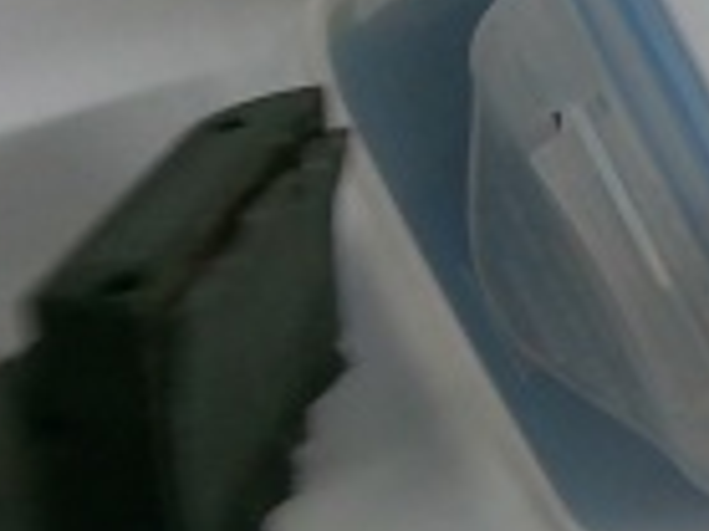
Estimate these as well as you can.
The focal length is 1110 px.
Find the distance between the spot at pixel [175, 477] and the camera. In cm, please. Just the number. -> 7.1
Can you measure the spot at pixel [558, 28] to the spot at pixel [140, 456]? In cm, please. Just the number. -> 4.9
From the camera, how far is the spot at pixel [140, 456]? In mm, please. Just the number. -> 71
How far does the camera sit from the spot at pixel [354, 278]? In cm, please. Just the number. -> 12.9
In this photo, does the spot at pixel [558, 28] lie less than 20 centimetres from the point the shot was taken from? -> Yes
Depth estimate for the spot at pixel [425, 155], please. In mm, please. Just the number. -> 120
